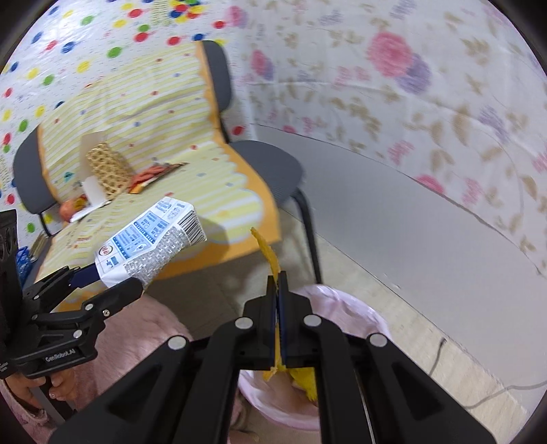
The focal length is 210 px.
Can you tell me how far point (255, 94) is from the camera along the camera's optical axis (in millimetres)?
721

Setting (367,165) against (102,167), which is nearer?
(102,167)

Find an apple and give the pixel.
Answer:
(68, 207)

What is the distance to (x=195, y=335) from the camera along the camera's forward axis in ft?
2.015

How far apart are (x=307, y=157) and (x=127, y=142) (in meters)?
0.571

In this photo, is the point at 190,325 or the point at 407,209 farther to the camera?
the point at 190,325

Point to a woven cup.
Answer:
(108, 167)

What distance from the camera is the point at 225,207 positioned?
0.960 feet

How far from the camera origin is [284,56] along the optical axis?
1.596 ft

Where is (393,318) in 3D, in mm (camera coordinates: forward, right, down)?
(563, 393, 286)

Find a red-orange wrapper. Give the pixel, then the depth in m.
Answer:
(154, 172), 0.414 m

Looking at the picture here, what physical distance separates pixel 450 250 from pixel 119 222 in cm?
71.3

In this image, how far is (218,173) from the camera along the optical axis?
38.3 centimetres

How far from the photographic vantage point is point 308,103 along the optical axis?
1.773ft

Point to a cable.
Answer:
[488,398]

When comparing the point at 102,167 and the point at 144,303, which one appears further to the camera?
the point at 102,167

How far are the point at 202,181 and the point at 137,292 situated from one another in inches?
11.08

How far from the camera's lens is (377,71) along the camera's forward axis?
0.315 metres

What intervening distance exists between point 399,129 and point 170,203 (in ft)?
1.503

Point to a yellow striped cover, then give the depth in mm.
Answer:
[144,113], 425 mm

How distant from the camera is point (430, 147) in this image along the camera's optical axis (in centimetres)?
31.9

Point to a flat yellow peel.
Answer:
(268,256)

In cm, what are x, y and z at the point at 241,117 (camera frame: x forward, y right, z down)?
(81.5, -13.6, -49.3)
